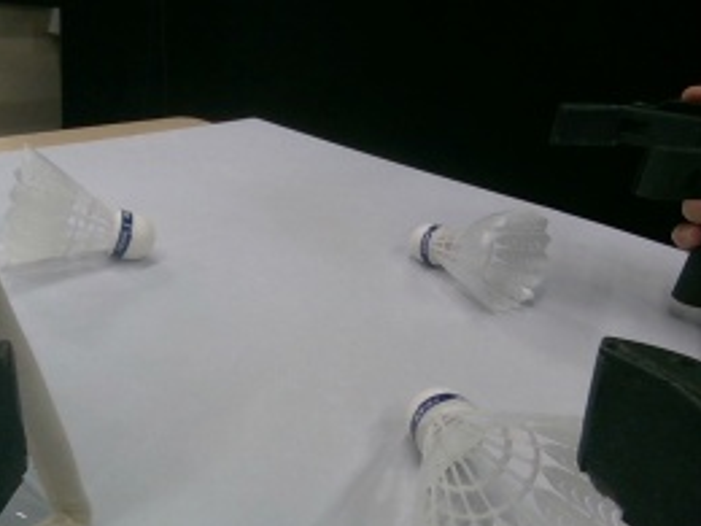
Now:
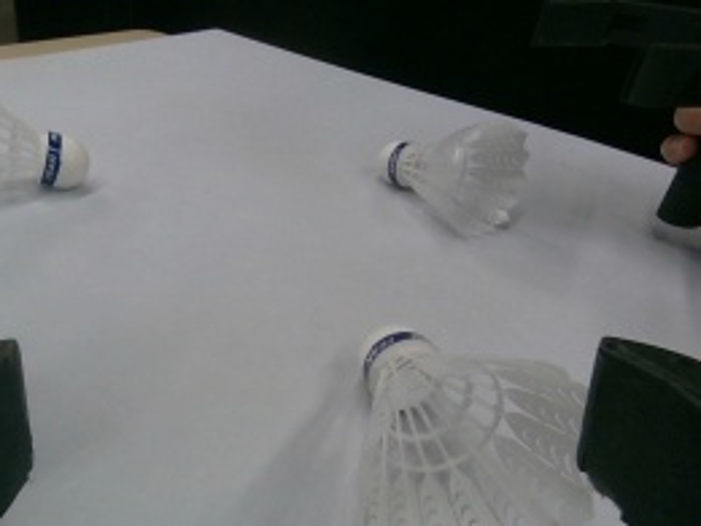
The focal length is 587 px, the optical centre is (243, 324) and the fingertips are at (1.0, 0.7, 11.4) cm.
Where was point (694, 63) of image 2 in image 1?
[692, 163]
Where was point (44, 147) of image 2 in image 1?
[117, 223]
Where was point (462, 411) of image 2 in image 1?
[502, 465]
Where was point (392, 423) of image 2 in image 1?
[440, 474]
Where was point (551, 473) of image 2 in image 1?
[586, 521]
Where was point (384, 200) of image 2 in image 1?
[417, 277]
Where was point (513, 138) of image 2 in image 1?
[536, 224]
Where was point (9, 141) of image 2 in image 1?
[86, 217]
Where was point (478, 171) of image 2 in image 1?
[504, 252]
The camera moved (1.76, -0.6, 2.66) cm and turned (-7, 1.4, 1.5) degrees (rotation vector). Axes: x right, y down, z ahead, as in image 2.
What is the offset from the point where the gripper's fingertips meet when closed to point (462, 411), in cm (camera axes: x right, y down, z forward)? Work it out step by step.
Same point in image 1: (502, 465)
Lens distortion: small
Corrected for the turn = (502, 465) rotated by (7, -1.4, -1.5) degrees = (482, 384)
Parallax in y = 384 − 411 = -27 px
Pixels from centre = 384 − 324 = 60 px
Depth = (focal length × move down − pixels from centre × move ahead) / parallax = (587 × (-0.6) − 60 × 2.66) / (-27) = (-352.2 − 159.6) / (-27) = -511.8 / (-27) = 19.0 cm
Right of the camera = (x − centre x) × depth / focal length = (462 − 243) × 19.0 / 587 = 7.1 cm
Down from the camera = (y − centre y) × depth / focal length = (411 − 324) × 19.0 / 587 = 2.8 cm
Offset = (right, down, depth) − fingertips = (7.1, 2.8, 19.0) − (1.0, 0.7, 11.4) = (6.1, 2.1, 7.6) cm
Would closing now pinch that exact spot? no
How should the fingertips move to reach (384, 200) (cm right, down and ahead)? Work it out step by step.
Same point in image 1: (417, 277)
Lens distortion: small
Corrected for the turn = (417, 277) rotated by (7, -1.4, -1.5) degrees = (402, 200)
Parallax in x = 402 − 384 = 18 px
Pixels from centre = 402 − 243 = 159 px
Depth = (focal length × move right − pixels from centre × move ahead) / parallax = (587 × 1.76 − 159 × 2.66) / 18 = (1033.12 − 422.94) / 18 = 610.18 / 18 = 33.9 cm
Right of the camera = (x − centre x) × depth / focal length = (384 − 243) × 33.9 / 587 = 8.1 cm
Down from the camera = (y − centre y) × depth / focal length = (200 − 324) × 33.9 / 587 = -7.2 cm
Offset = (right, down, depth) − fingertips = (8.1, -7.2, 33.9) − (1.0, 0.7, 11.4) = (7.1, -7.9, 22.5) cm
Would closing now pinch that exact spot? no
